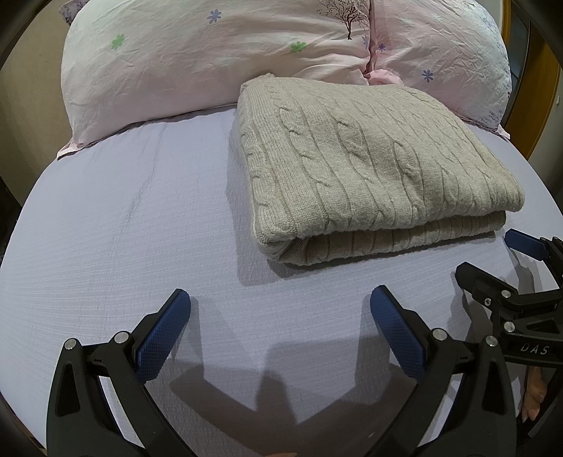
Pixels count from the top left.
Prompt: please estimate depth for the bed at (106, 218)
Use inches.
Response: 5.6 inches

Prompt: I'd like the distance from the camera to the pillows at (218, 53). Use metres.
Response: 0.192 metres

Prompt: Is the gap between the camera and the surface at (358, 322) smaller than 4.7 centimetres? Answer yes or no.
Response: no

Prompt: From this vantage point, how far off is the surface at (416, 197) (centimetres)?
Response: 10.8 centimetres

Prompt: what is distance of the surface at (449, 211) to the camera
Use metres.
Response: 0.110 metres

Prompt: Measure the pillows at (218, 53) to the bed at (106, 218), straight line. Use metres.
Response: 0.225 metres

